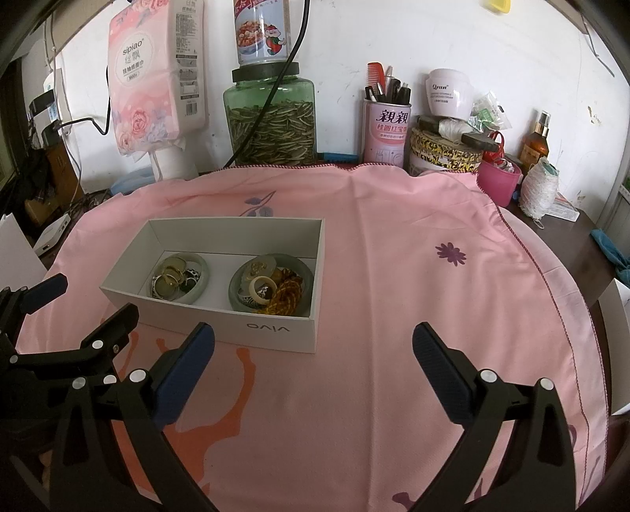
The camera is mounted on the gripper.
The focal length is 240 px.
Question: What's the range from the camera to the point at (426, 310) (centimeters)? A rough figure will do. Tell me briefly.
Answer: Maybe 18cm.

Question: What's the range from the camera to the point at (330, 375) (centimeters)? A rough figure will do. Tell me briefly.
Answer: Maybe 15cm.

Question: What's the range from the camera to the point at (148, 221) (centimeters)? A rough figure will do. Tell me briefly.
Answer: Maybe 21cm.

Question: What's the range from the camera to the point at (479, 218) (centimeters)? A rough figure will do. Tell me briefly.
Answer: Maybe 24cm.

Question: What's the range from the camera to the point at (406, 106) (centimeters)? A rough figure will do. Tell me briefly.
Answer: Maybe 25cm.

Question: What's the range from the camera to the point at (378, 170) (centimeters)? A rough figure will do. Tell me briefly.
Answer: Maybe 29cm.

Question: Can you estimate how far the point at (148, 221) is from the point at (491, 344) (centimeters)? A rough figure will do. Tell me briefly.
Answer: About 34cm apart.

Question: Give me the direct distance from the point at (426, 310) to the point at (378, 170). Give it in centimeters. A rough figure will do. Tell me briefly.
Answer: Best guess: 19cm.

